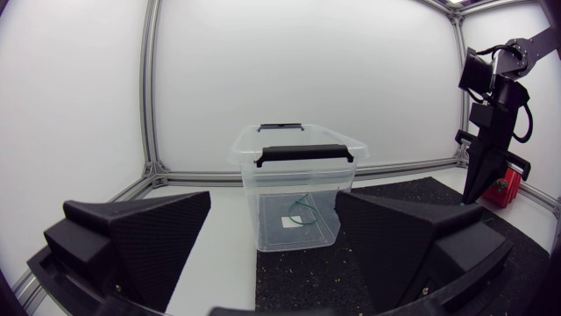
Question: What depth does the camera see the spot at (339, 42) at in centimetres?
Answer: 57 cm

Question: the spot at (184, 247) or the spot at (330, 193) nearer to camera
Answer: the spot at (184, 247)

Question: Let me know the depth of the spot at (379, 104). Measure in centimetres.
Answer: 62 cm

Question: Is the spot at (224, 270) more remote from the camera than the spot at (143, 151)? Answer yes or no.
Answer: no

